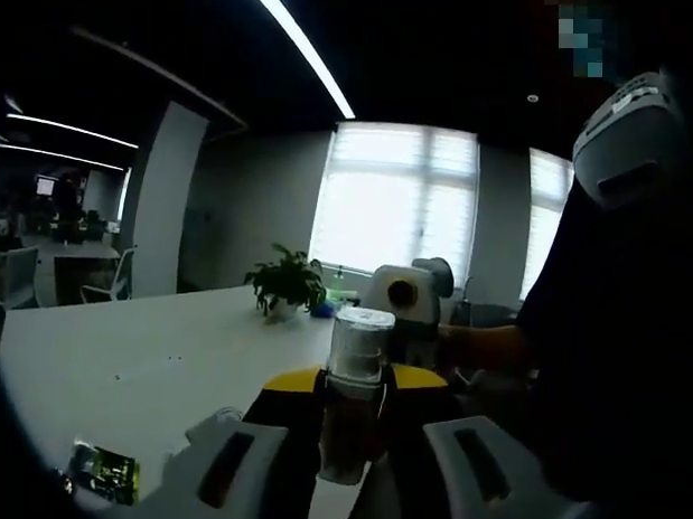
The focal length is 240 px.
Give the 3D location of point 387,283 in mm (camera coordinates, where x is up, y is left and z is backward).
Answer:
(-22, -37, -210)

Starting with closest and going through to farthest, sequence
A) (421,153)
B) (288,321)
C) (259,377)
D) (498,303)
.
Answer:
(259,377)
(288,321)
(498,303)
(421,153)

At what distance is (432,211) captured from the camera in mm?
2389

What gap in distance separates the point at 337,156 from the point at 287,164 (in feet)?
2.27

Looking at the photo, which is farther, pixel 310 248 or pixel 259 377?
pixel 310 248

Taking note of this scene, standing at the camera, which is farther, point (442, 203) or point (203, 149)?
point (203, 149)

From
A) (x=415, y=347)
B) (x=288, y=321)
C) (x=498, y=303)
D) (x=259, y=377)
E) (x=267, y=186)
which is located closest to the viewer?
(x=415, y=347)

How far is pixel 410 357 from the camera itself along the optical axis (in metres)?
0.19

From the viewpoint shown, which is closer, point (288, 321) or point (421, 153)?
point (288, 321)

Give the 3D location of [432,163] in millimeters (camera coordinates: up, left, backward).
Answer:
(1069, -959, -2373)

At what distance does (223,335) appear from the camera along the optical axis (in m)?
0.79

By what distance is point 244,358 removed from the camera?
2.213ft

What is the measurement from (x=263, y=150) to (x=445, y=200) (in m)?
2.53

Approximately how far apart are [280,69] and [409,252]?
2534 millimetres

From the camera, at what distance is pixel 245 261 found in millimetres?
3026

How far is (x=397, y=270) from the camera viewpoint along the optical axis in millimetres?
212

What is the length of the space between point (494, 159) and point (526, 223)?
0.80m

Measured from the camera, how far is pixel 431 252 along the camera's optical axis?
2393 millimetres

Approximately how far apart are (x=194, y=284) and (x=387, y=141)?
141.89 inches

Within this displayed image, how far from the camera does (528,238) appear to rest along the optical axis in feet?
6.61

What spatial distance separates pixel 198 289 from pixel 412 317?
3.98 metres

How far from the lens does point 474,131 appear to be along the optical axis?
2151 millimetres

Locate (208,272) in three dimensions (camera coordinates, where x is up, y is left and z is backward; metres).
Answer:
(-0.201, 2.136, -3.233)
